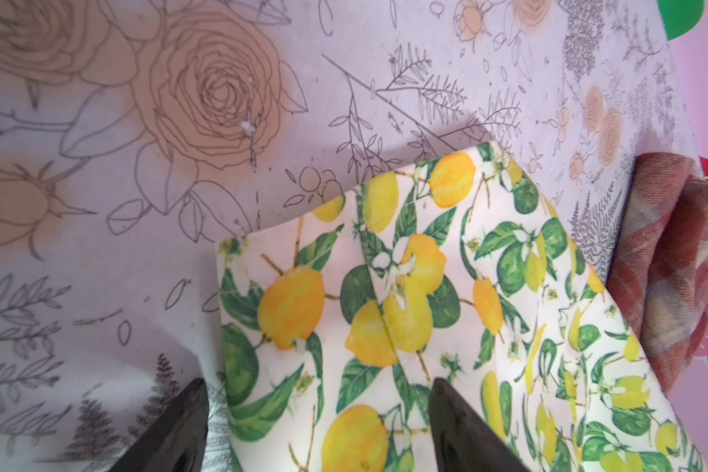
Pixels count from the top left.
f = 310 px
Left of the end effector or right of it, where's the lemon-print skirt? right
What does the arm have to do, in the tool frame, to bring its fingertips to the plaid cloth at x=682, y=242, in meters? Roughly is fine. 0.31 m right; 0.05 m down; 0.16 m forward
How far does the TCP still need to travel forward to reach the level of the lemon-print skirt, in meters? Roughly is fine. 0.04 m
